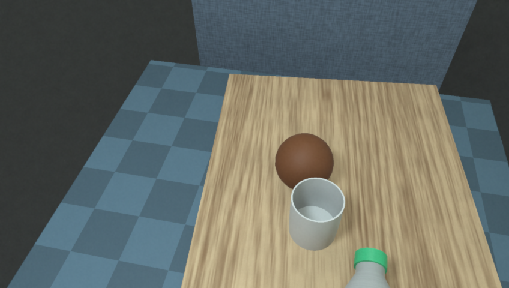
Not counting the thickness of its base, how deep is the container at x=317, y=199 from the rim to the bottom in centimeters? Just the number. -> 4.9
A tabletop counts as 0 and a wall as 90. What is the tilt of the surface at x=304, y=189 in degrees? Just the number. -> 90
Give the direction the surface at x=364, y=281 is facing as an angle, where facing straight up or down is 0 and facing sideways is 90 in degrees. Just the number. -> 35
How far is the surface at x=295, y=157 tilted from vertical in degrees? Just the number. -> 53
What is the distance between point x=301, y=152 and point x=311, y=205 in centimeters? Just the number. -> 6.4
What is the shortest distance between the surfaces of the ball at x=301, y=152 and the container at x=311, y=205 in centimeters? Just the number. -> 0.8
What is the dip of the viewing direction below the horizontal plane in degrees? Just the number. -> 48
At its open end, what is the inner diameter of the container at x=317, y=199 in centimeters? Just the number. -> 5.0
